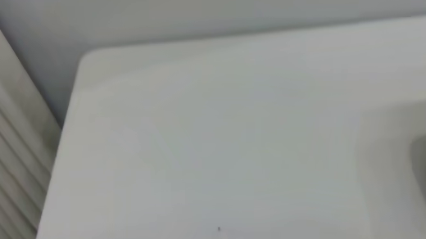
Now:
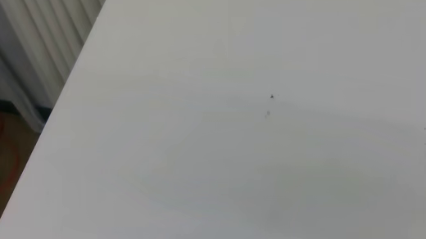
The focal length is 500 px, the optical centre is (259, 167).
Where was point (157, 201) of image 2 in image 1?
out of view
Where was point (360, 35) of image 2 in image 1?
[277, 158]
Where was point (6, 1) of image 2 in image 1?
out of view
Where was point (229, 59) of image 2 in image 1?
[172, 207]
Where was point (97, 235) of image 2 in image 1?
out of view
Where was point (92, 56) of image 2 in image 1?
out of view
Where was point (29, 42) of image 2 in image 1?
out of view
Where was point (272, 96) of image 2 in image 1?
[218, 230]
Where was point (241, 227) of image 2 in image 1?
out of view
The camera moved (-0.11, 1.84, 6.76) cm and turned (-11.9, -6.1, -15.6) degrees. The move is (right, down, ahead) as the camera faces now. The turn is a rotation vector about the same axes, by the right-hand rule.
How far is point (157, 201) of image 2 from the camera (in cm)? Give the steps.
Match in image 1: out of view, so can't triangulate
Depth by eye ~ 46.2 cm
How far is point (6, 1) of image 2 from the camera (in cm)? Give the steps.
Match in image 1: out of view, so can't triangulate
Depth by eye ~ 82.3 cm
